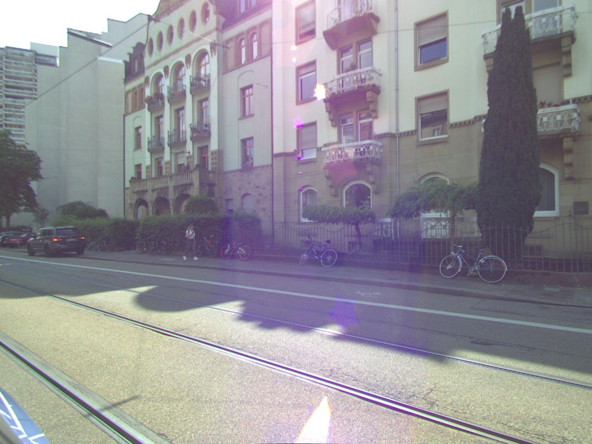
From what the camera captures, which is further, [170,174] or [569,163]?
[170,174]

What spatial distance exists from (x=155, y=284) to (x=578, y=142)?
1496 cm

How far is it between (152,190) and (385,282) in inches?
937

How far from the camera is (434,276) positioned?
1049 centimetres

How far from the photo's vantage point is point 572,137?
12556 mm

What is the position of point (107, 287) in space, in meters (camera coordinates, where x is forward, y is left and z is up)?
(9.69, 4.92, -1.66)

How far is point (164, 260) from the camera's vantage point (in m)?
17.4

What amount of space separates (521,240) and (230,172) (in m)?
19.5

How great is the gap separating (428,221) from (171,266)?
10.4 m

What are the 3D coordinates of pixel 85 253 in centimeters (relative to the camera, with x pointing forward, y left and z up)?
(2413, 1371, -198)

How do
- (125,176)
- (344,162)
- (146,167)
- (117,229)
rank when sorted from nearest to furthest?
(344,162)
(117,229)
(146,167)
(125,176)

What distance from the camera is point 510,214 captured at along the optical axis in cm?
987

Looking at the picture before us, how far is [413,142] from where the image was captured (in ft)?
57.3

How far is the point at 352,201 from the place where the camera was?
20.3m

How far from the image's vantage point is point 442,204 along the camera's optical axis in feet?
36.9

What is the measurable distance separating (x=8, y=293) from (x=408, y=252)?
39.9 ft

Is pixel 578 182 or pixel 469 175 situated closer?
pixel 578 182

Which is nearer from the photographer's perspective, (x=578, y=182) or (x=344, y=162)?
(x=578, y=182)

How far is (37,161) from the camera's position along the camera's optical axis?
4452cm

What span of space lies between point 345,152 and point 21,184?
40.7 m

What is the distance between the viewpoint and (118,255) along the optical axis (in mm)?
21780

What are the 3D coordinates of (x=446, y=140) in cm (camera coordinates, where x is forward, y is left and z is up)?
(1650, -674, 354)

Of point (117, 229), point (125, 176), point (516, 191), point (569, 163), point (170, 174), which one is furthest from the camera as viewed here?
point (125, 176)
